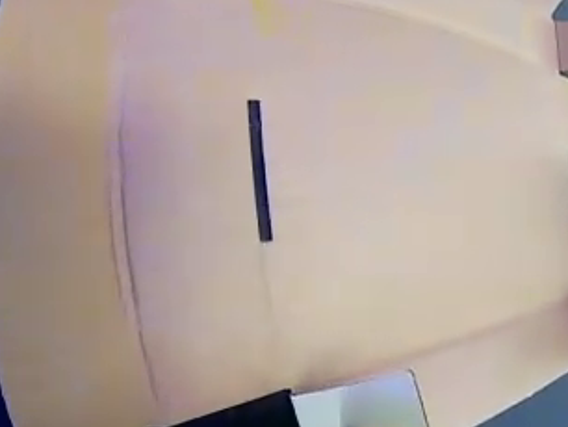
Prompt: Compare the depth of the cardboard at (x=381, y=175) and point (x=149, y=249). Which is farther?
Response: the cardboard at (x=381, y=175)

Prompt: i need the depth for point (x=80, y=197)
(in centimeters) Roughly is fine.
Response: 10 centimeters

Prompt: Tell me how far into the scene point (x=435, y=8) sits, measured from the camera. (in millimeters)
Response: 152 millimeters

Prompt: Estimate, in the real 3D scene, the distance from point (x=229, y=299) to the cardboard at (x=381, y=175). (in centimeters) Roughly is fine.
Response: 7 centimeters

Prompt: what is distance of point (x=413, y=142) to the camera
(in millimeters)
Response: 138 millimeters

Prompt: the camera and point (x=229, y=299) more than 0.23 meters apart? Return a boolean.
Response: false

